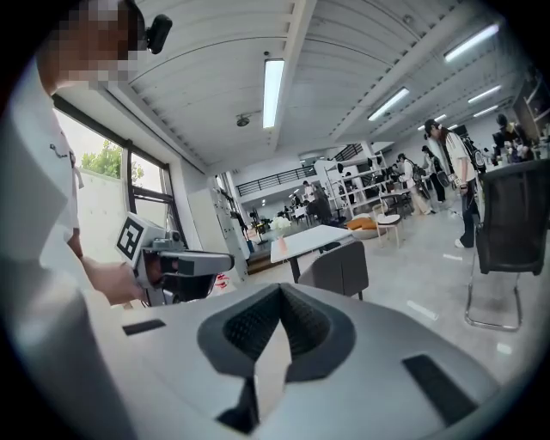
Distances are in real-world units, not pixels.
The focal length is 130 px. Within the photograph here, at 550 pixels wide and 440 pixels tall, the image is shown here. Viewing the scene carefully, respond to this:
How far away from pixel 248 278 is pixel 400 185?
490.5 centimetres

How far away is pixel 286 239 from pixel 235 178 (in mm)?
3641

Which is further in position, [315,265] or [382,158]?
[382,158]

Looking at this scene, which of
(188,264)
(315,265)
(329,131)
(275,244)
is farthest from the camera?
(329,131)

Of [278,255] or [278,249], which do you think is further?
[278,249]

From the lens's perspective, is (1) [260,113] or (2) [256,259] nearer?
(1) [260,113]

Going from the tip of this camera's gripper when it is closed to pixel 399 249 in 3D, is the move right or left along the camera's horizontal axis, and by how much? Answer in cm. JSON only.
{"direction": "right", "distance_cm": 183.4}

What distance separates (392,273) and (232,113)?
10.762ft

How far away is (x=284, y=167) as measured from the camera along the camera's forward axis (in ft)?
14.602

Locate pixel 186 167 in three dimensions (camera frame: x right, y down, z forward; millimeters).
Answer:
(-1844, -994, 2094)

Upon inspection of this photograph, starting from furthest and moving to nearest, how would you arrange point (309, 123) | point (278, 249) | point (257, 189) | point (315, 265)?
point (257, 189) → point (309, 123) → point (278, 249) → point (315, 265)

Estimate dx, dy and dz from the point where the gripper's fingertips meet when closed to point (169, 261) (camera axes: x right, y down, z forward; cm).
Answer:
(-14.9, 0.8, 3.7)

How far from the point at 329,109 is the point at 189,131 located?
2836 millimetres

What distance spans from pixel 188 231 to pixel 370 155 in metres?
5.483

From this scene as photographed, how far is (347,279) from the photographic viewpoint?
2.170 ft

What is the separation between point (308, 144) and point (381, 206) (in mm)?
2634

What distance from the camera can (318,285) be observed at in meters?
0.636

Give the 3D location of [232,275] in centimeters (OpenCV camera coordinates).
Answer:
(-81.3, 96.2, 199.5)

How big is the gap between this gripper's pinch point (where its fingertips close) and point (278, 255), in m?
0.954

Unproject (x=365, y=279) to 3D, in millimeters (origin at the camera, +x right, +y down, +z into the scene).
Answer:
(539, 393, 694)

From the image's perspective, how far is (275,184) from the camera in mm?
4429

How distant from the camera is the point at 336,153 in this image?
4.449 metres

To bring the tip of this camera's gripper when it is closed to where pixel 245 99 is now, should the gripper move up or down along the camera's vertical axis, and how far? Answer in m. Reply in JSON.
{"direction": "up", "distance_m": 1.872}

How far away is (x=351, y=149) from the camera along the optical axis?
4.172 meters

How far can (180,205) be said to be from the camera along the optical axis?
6.210 ft

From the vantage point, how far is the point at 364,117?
2.582 m

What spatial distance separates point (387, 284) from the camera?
3.646 ft
